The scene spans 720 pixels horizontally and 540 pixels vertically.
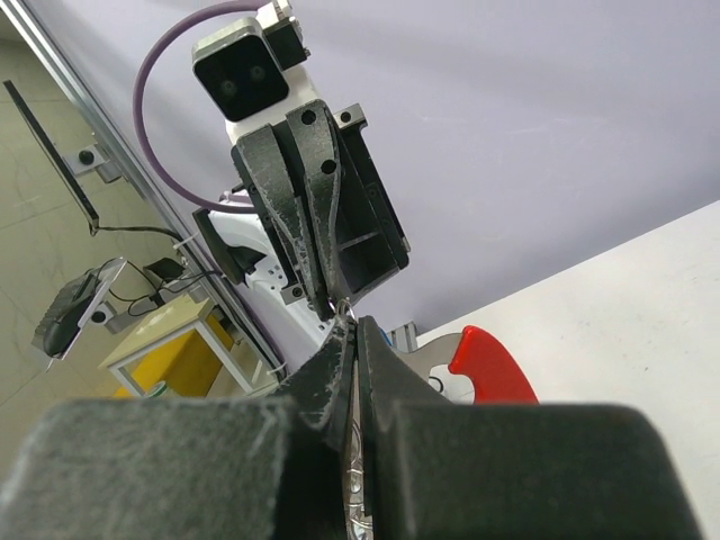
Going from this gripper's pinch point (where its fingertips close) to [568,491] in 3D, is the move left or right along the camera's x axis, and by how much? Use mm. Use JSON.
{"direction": "right", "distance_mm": 16}

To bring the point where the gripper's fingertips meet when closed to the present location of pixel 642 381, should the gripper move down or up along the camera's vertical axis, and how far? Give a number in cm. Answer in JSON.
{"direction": "down", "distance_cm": 10.9}

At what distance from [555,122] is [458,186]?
0.193 meters

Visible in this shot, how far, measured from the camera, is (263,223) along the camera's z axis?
0.833ft

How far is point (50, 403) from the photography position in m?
2.415

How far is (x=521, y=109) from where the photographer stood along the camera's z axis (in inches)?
29.09

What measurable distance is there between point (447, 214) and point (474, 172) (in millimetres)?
88

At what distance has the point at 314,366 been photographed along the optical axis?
97 millimetres

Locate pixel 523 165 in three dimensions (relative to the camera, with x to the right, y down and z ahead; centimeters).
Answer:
(28.8, -19.0, 77.5)

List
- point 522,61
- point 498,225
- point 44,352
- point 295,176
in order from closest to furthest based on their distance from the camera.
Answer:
point 295,176 < point 44,352 < point 522,61 < point 498,225

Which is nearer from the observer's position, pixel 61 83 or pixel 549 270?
pixel 61 83

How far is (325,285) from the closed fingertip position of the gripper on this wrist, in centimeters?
3.5

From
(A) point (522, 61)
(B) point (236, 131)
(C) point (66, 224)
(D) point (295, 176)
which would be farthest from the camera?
(C) point (66, 224)

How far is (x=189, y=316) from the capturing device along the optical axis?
6.923ft

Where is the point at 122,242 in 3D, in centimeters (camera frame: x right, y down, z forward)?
(-180.8, -23.1, 328.2)

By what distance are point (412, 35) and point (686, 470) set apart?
67.6cm

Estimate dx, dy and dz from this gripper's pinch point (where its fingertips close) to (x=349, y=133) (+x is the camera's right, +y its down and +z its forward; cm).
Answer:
(-0.6, -9.8, 10.2)

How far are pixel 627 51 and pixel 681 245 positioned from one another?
1.068 feet

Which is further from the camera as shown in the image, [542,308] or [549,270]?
[549,270]

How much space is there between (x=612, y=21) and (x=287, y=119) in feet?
2.324

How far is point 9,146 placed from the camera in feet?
8.947

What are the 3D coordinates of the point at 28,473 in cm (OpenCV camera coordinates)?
(-2.4, 1.4, 3.1)

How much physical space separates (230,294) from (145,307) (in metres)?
0.165

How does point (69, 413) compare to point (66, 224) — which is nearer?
point (69, 413)

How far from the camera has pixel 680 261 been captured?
0.649 metres

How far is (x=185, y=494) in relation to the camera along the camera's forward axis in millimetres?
30

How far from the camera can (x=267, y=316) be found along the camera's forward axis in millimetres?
891
